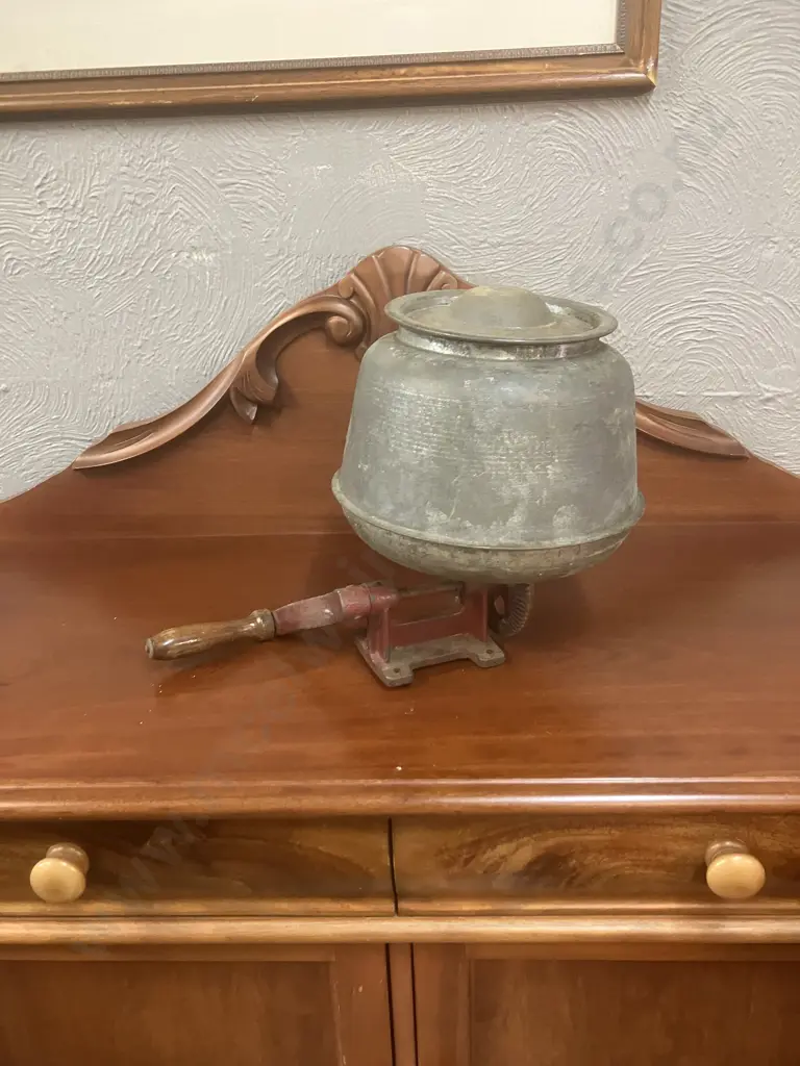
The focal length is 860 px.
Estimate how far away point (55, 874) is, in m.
0.73
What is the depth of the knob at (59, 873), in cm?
74.6
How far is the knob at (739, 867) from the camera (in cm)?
71.9
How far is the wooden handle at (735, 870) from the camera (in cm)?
71.9
